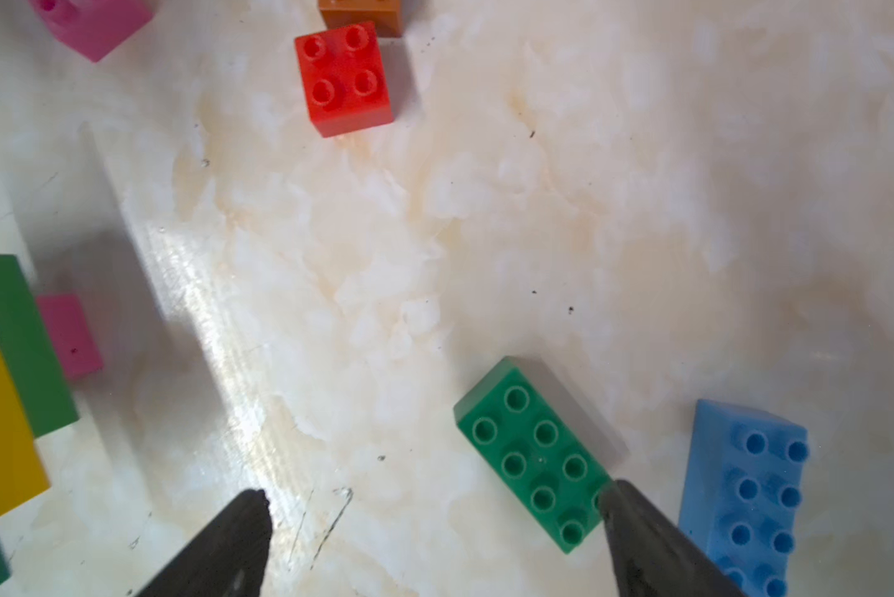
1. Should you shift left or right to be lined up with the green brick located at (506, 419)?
right
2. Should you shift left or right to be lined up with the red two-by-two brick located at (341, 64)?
left
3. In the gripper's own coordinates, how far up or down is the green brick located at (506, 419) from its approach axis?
down by 0.031 m
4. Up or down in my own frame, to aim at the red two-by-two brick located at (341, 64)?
up
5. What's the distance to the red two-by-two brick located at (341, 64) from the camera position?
0.163 m
